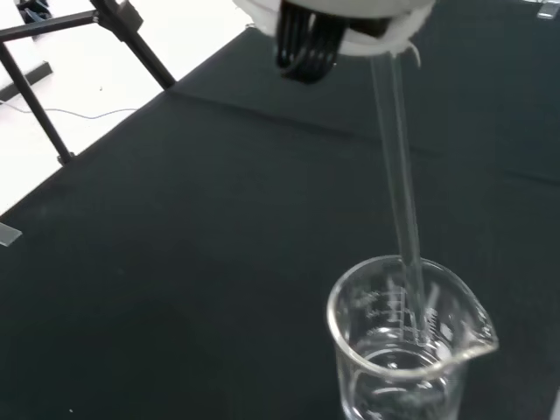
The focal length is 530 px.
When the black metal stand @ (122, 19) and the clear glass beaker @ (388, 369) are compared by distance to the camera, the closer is the clear glass beaker.
